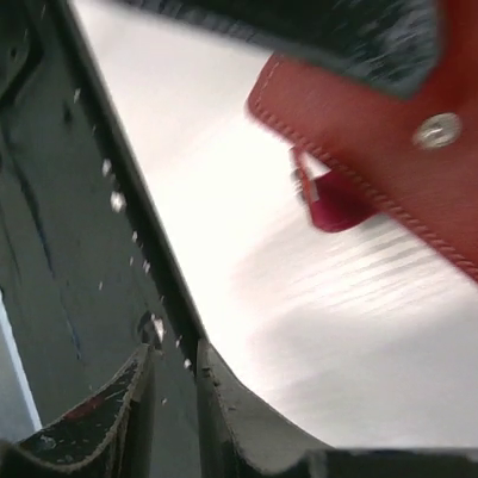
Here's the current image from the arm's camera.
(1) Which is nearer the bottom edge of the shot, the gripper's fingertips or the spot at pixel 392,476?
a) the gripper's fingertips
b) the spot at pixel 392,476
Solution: b)
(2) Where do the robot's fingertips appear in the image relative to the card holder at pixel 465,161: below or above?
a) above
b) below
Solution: b)
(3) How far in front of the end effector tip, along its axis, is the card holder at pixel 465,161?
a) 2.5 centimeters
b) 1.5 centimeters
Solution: a)
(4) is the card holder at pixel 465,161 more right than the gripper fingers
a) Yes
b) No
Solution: a)
